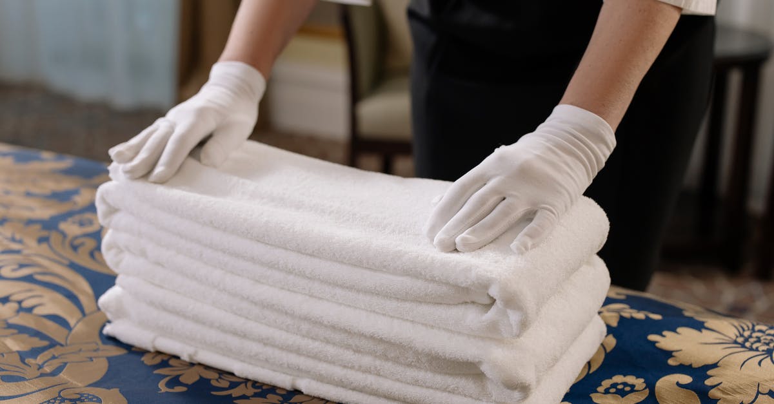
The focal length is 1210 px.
For the stack of white towels versus the dark table leg at x=740, y=170, the deeper object is the dark table leg.
Side to side, the width of the white glove at x=524, y=183 is about 9.2 centimeters.
The span of the dark table leg at x=740, y=170 from edge to edge is 4.0 centimeters.
